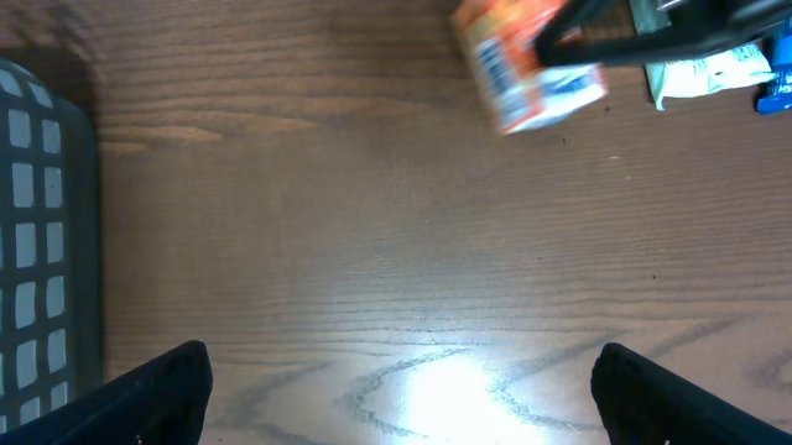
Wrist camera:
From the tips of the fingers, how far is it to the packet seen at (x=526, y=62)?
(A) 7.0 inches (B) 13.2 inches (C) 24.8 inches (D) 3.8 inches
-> A
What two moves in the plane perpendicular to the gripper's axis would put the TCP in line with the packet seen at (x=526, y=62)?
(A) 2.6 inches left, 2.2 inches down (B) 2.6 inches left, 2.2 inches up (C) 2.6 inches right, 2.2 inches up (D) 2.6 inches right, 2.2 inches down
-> C
